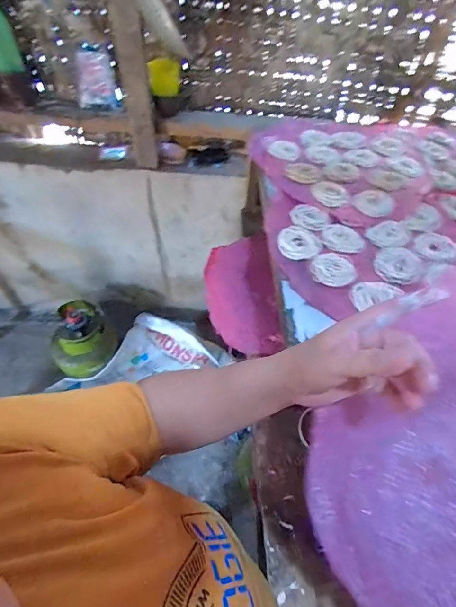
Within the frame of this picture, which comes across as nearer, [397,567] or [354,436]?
[397,567]

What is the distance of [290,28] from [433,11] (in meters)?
0.350

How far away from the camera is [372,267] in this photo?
0.585m

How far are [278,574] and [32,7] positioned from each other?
1272mm

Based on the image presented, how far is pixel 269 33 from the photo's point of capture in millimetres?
951

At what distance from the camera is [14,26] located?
36.41 inches

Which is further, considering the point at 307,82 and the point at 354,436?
the point at 307,82

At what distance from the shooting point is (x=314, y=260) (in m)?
0.576

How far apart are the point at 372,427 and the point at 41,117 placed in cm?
114.0

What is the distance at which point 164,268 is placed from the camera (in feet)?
4.647

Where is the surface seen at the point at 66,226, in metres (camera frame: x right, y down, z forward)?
(-0.552, -0.264, 1.253)

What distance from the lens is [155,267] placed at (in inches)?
55.56

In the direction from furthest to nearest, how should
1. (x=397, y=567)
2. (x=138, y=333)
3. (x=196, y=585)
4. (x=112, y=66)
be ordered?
1. (x=138, y=333)
2. (x=112, y=66)
3. (x=397, y=567)
4. (x=196, y=585)

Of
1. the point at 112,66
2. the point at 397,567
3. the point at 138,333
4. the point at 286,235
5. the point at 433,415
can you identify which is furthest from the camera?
the point at 138,333

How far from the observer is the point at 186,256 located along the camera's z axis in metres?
1.361

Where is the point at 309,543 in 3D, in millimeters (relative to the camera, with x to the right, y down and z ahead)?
(125, 368, 548)

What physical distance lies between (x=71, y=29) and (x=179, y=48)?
0.866 ft

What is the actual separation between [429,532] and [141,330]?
1.346 metres

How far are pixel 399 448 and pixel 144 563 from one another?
0.244 metres

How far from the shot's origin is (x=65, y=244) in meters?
1.320

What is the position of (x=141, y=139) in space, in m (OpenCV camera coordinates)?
(-0.253, -0.482, 1.075)

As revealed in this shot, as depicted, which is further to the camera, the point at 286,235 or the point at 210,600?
the point at 286,235

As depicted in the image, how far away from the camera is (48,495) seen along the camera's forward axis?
0.219 metres
